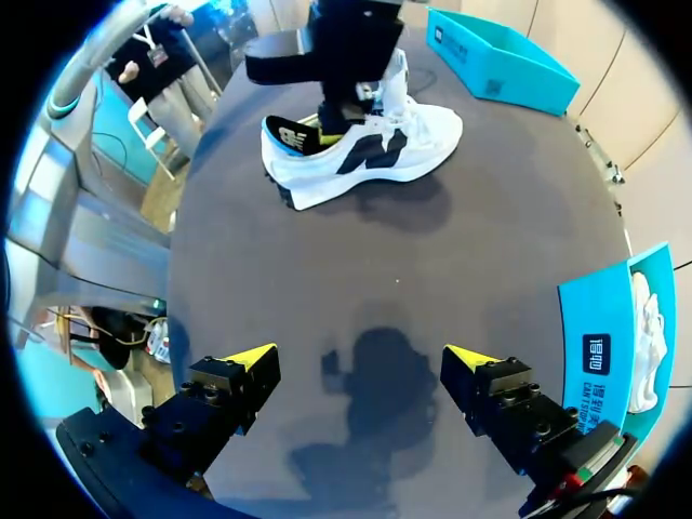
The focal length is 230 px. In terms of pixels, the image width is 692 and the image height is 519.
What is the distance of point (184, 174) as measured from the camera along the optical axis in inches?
54.83

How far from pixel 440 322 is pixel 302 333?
0.17 metres

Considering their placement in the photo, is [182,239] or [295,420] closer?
[295,420]

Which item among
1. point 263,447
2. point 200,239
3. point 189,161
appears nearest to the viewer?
point 263,447

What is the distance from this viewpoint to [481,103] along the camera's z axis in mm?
341

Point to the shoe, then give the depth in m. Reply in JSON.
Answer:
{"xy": [367, 151], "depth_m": 0.246}

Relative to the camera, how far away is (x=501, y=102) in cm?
34.0

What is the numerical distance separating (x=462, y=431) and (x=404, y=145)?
1.252ft

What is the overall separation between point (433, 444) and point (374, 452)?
0.08m

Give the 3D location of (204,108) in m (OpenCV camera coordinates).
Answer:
(-0.996, -1.006, 0.929)

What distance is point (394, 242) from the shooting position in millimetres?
285

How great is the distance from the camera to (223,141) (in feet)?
1.23

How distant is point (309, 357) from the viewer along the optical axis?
0.853 feet

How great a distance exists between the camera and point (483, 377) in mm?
69

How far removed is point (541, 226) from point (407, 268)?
235 mm

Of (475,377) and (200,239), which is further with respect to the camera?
(200,239)

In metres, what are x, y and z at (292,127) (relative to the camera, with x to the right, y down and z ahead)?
(-0.083, -0.169, 0.231)

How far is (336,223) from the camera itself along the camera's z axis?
0.30m
